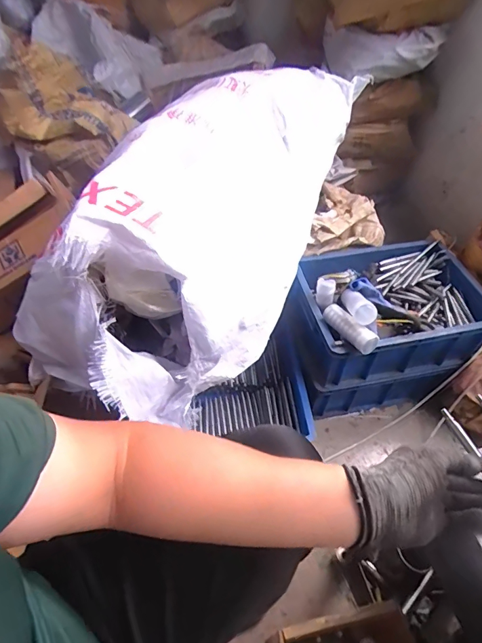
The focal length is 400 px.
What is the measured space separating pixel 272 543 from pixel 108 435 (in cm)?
18.2

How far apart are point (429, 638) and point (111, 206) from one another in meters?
0.868

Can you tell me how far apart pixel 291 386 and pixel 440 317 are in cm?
38.8

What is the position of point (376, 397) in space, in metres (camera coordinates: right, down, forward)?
(0.344, 0.194, 1.002)

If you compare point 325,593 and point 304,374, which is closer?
point 325,593

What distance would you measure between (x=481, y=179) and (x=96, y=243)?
1.351 m

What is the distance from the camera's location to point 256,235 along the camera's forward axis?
32.15 inches

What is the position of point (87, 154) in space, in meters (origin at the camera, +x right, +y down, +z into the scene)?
(-0.476, -0.515, 1.249)

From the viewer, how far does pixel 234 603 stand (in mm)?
403

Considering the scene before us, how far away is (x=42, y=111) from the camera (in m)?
1.213

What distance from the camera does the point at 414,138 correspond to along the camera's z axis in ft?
4.969

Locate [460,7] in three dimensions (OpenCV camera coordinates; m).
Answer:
(0.671, -0.956, 1.250)

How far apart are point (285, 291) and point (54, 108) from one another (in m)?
0.938

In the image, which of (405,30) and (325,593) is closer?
(325,593)

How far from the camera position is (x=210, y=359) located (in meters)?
0.707

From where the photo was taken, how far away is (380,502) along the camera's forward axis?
1.121 ft

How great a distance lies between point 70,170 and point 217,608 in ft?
4.126

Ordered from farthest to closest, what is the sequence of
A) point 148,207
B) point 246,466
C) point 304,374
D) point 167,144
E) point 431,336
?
1. point 304,374
2. point 431,336
3. point 167,144
4. point 148,207
5. point 246,466

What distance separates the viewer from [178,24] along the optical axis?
5.248ft

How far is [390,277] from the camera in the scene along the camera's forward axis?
1008mm

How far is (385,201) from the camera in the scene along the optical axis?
1709 mm

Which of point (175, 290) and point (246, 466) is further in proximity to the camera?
point (175, 290)

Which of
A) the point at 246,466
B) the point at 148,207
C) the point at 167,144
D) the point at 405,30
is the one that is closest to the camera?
the point at 246,466
